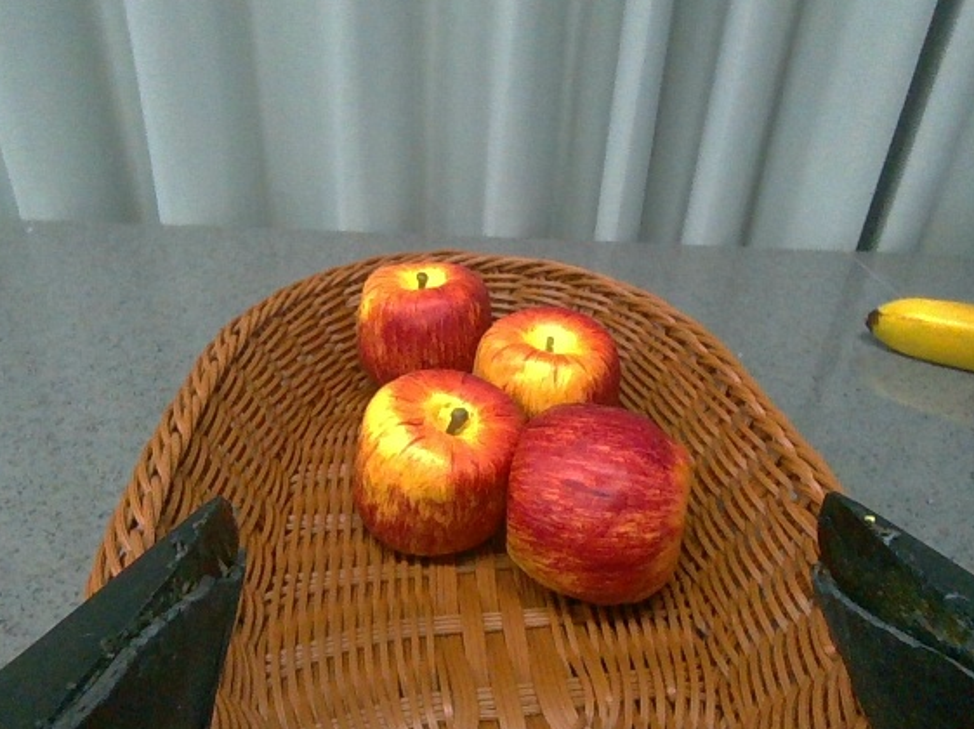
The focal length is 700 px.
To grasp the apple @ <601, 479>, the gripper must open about 59 millimetres.
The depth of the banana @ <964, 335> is 428 millimetres.
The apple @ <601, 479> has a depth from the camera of 225 millimetres.
